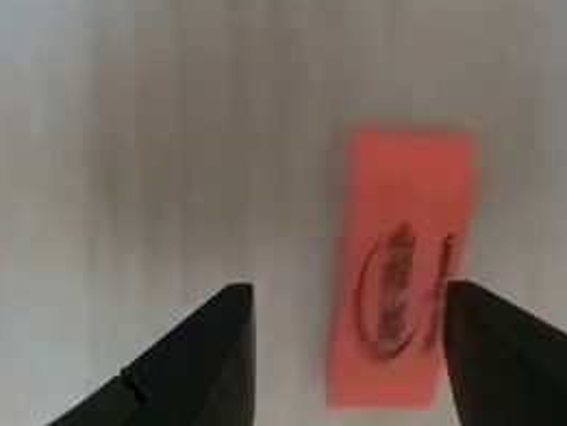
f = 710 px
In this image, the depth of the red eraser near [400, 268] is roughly 13 cm.
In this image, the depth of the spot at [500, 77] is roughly 11 cm.
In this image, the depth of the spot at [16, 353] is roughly 13 cm.
